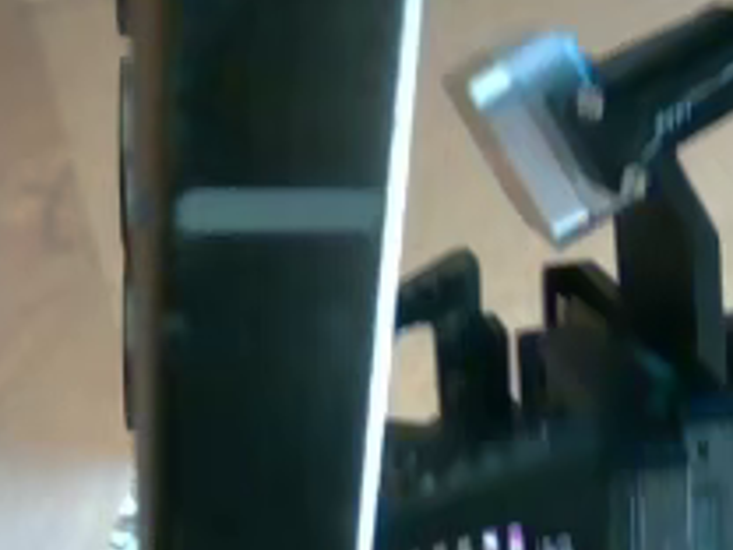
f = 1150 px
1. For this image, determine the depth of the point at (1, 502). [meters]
Roughly 0.693 m.
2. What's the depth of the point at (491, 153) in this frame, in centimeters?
Roughly 25.1 cm.
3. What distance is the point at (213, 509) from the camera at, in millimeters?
The camera is 62 mm from the point at (213, 509).
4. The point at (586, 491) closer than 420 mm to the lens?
yep
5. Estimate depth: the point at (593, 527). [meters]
0.211 m from the camera.
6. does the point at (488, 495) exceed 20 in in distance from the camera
nope
